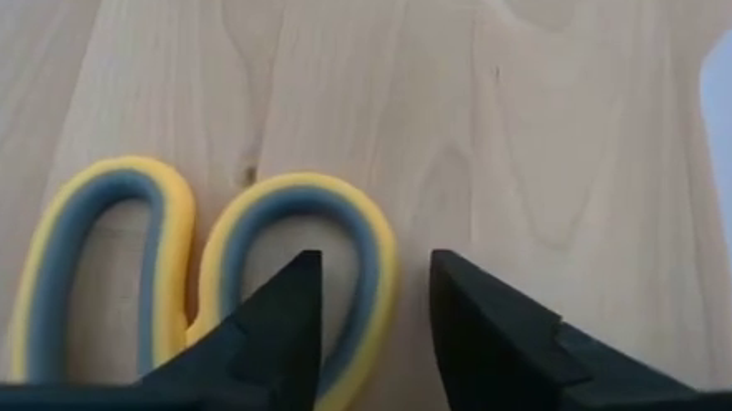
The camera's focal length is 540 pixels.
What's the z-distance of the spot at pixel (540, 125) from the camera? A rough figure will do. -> About 118 mm.
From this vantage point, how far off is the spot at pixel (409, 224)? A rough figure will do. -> About 111 mm.
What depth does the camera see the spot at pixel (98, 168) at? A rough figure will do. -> About 107 mm.
